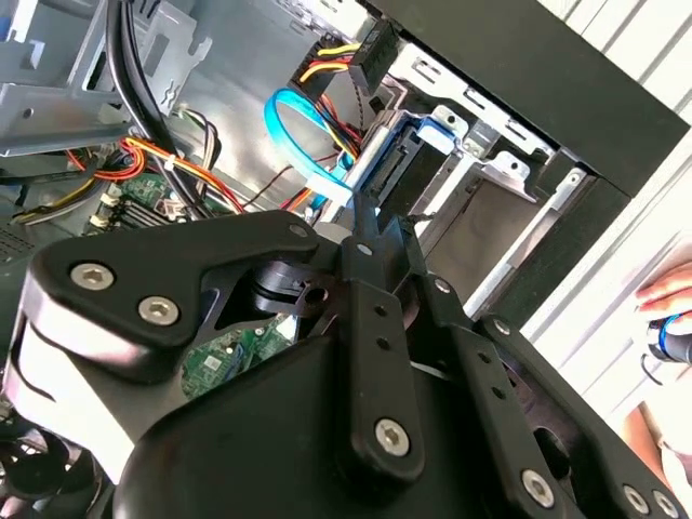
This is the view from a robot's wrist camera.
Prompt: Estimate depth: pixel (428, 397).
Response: 8.4 cm.

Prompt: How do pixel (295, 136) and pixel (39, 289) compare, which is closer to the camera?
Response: Pixel (39, 289).

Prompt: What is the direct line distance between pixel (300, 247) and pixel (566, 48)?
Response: 13.6 cm.

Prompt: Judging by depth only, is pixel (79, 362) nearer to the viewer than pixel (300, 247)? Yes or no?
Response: Yes.

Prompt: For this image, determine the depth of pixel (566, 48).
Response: 16.3 cm.

